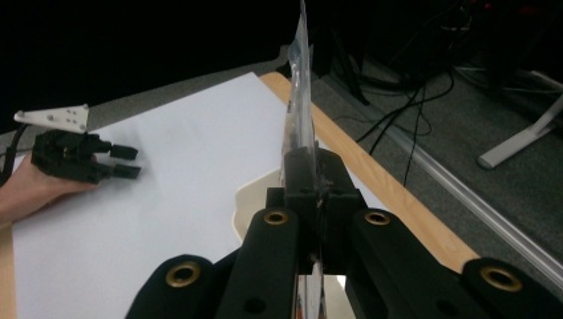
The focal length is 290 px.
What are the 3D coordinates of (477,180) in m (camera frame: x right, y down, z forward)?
(0.850, 0.091, 1.241)

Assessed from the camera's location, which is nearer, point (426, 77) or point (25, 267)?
point (25, 267)

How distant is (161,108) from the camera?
23.52 inches

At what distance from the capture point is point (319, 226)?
0.269 feet

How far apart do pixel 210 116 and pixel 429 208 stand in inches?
38.53

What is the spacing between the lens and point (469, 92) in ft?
5.29

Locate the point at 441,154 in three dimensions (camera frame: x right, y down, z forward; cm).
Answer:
(74.3, -2.0, 133.0)

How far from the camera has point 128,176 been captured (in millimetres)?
464

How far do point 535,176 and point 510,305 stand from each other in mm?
1617

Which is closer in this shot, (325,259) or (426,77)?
(325,259)

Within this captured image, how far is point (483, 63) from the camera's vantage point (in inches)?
69.48

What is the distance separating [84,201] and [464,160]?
4.689ft

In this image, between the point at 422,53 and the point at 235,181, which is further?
the point at 422,53

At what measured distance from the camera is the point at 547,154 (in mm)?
1328

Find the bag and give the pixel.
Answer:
[300, 100]

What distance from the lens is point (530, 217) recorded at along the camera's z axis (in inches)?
44.36

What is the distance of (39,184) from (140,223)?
148 millimetres

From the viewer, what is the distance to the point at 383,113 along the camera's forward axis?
1.52 metres
